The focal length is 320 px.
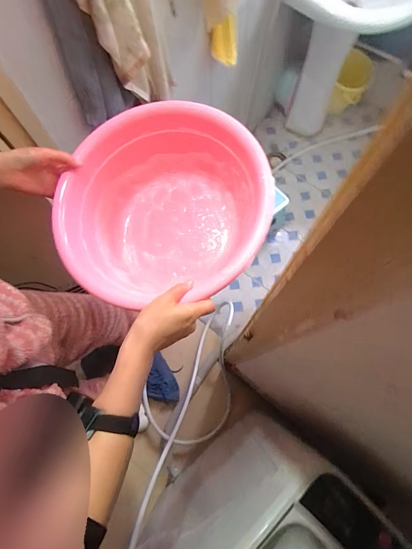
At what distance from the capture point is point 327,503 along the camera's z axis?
0.50 meters

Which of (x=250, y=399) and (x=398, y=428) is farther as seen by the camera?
(x=250, y=399)

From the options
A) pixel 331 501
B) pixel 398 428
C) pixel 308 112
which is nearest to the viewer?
pixel 331 501

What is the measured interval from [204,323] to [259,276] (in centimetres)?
30.8

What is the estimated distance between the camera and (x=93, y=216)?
0.66 metres

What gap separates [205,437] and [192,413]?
3.92 inches

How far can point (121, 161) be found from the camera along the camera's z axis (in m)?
0.64

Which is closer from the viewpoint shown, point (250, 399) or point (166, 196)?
point (166, 196)

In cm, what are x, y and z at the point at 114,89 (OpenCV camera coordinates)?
(-19.8, -39.9, 70.2)

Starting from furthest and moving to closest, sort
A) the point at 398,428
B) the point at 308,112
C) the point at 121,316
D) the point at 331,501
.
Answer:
the point at 308,112
the point at 121,316
the point at 398,428
the point at 331,501

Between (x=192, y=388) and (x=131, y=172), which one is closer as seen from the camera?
(x=131, y=172)

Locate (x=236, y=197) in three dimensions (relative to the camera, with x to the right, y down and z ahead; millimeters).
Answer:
(60, -152, 638)

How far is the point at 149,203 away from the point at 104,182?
3.93 inches

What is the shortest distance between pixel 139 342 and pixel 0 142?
47.5cm

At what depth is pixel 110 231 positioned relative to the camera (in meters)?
0.68

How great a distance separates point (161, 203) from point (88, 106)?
0.880ft

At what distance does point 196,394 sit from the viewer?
4.243ft

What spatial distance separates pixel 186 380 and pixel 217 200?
0.90 meters

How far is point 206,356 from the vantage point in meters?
1.34

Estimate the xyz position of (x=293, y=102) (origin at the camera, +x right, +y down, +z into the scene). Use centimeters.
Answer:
(41.8, -82.4, 155.8)

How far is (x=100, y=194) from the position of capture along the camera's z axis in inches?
25.99

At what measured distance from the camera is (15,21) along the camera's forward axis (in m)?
0.57

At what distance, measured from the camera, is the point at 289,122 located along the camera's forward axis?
1.69 metres
